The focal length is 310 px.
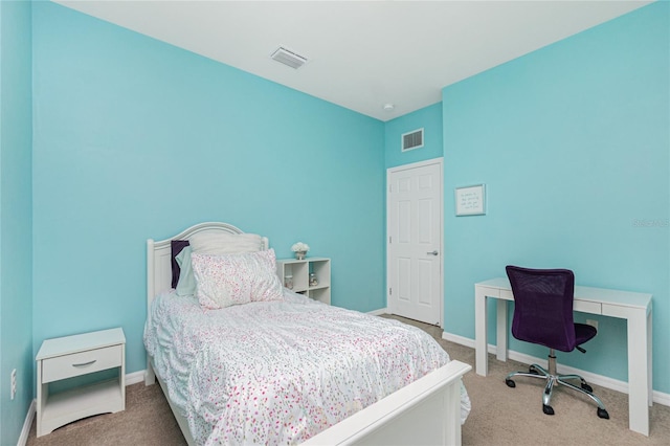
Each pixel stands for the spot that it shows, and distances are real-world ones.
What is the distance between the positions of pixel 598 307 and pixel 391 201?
8.93 feet

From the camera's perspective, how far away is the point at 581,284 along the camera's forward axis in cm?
255

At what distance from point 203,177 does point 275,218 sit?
846 mm

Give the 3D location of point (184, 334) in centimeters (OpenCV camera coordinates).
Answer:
(-80, 59, 166)

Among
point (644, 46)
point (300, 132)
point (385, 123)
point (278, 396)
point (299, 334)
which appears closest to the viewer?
point (278, 396)

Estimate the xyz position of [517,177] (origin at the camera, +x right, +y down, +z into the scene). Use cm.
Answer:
(172, -43, 294)

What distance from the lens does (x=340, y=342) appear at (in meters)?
1.42

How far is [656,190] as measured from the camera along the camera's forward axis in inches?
87.7

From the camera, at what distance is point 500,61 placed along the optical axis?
2.98 metres

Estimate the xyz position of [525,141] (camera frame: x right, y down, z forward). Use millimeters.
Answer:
(1761, -752, 2889)

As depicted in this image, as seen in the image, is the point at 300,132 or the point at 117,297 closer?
the point at 117,297

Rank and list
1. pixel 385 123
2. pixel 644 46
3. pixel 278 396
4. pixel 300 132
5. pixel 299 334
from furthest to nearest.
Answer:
pixel 385 123 → pixel 300 132 → pixel 644 46 → pixel 299 334 → pixel 278 396

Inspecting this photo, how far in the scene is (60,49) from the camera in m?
2.22

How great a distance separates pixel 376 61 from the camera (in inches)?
117

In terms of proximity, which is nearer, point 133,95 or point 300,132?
point 133,95

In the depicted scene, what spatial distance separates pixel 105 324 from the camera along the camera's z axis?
2342mm

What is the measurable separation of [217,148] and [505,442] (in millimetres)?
3082

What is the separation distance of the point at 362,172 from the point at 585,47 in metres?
2.52

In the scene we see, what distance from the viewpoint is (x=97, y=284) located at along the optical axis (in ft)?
7.61

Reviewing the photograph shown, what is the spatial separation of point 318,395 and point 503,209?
265cm

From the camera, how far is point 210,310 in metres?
2.03

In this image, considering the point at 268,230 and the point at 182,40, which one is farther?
the point at 268,230

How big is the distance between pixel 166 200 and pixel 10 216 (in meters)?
1.04
